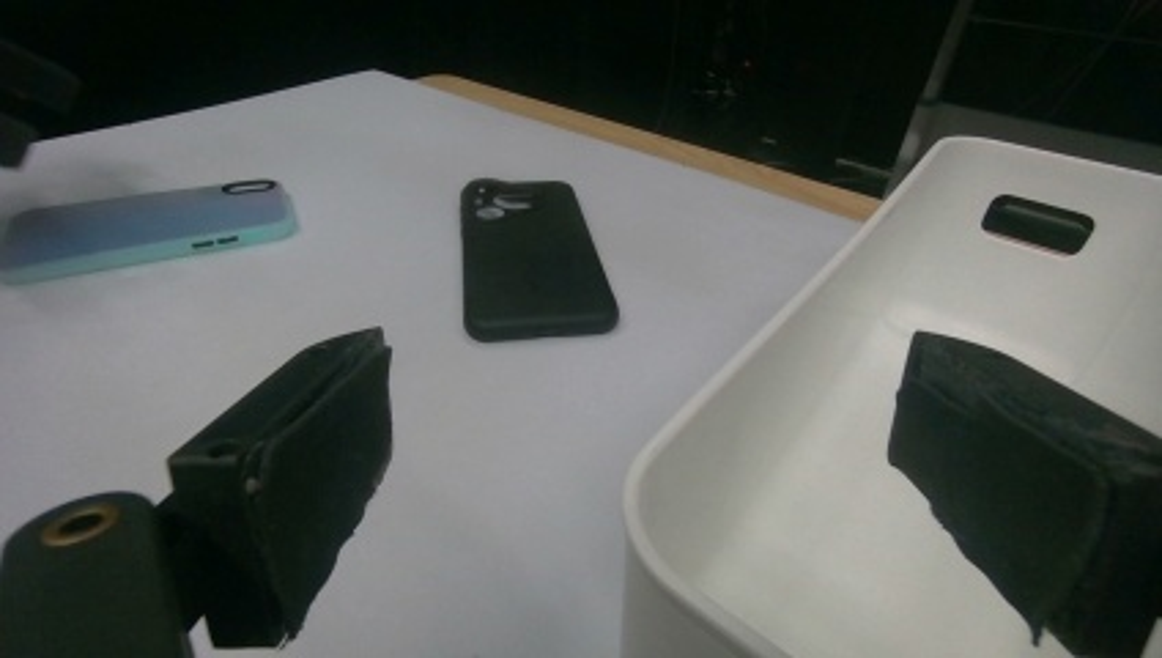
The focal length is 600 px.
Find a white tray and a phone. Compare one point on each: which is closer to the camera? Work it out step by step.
White tray: pixel (796, 560), depth ≈ 20.1 cm
Phone: pixel (538, 294), depth ≈ 30.7 cm
Depths: 20.1 < 30.7
Closer: white tray
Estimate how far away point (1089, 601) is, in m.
0.061
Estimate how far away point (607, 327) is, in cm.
29.7
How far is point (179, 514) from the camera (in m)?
0.061
